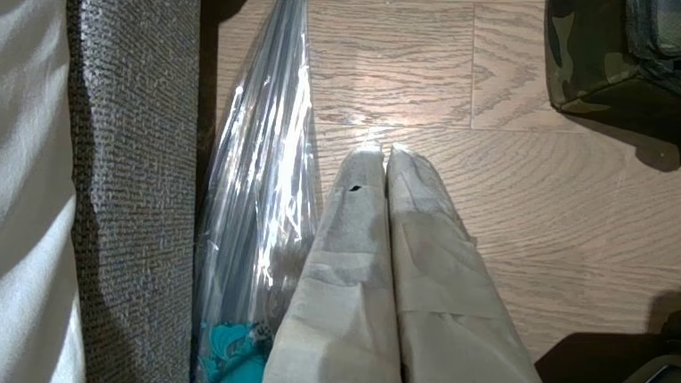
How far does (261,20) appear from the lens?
607 millimetres

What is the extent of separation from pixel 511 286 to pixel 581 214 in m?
0.104

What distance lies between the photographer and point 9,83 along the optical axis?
0.217m

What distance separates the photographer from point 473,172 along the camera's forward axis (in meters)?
0.600

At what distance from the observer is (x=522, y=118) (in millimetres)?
600

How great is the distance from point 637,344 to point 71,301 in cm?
55.3

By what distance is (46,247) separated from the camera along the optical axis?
0.245 m

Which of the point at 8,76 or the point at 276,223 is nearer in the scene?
the point at 8,76

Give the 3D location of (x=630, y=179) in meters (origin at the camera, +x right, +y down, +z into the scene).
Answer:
(0.298, -0.012, 0.597)

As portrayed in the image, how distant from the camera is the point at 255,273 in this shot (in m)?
0.525

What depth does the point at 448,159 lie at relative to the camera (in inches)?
23.70

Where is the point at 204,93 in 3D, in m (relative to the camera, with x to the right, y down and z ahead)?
(-0.143, -0.102, 0.603)

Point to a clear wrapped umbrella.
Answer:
(266, 156)

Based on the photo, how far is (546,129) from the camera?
1.967 feet

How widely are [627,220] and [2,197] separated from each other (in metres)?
0.570

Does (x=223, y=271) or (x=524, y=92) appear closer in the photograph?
(x=223, y=271)

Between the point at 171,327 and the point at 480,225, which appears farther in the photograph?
the point at 480,225

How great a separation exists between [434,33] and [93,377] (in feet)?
1.526
